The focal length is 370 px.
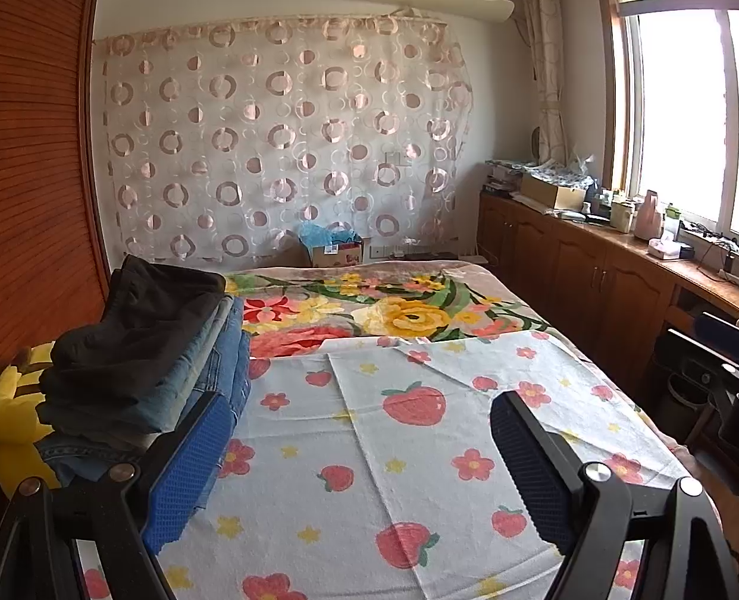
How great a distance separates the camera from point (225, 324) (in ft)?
1.289

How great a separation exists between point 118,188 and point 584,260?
252.8 centimetres

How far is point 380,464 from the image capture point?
345mm

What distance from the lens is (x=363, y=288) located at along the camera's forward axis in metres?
1.387

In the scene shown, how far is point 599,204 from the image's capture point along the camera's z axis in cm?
166.3

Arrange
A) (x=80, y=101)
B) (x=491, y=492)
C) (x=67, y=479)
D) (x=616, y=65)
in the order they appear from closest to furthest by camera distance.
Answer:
(x=67, y=479) → (x=491, y=492) → (x=80, y=101) → (x=616, y=65)

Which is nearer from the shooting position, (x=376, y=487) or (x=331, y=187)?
(x=376, y=487)

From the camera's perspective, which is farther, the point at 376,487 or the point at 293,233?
the point at 293,233

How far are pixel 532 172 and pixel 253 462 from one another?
204.2 cm

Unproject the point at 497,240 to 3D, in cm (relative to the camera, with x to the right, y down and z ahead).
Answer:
(79.9, -37.1, 218.2)

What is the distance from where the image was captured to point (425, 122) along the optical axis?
200.8 cm

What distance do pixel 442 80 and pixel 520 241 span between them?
1.080 metres

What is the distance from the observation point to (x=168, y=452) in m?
0.076

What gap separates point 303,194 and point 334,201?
7.53 inches

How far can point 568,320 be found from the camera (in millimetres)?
1635

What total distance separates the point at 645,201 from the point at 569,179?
0.503 meters

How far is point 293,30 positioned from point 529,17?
1451mm

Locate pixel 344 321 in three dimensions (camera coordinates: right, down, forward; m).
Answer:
(-0.079, 0.068, 1.176)

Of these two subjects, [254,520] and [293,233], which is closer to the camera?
[254,520]

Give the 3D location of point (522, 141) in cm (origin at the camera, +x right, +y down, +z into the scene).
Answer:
(104.7, -107.5, 218.9)

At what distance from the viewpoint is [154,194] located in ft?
5.960

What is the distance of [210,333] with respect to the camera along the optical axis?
359 millimetres

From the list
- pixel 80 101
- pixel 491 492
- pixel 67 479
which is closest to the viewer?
pixel 67 479
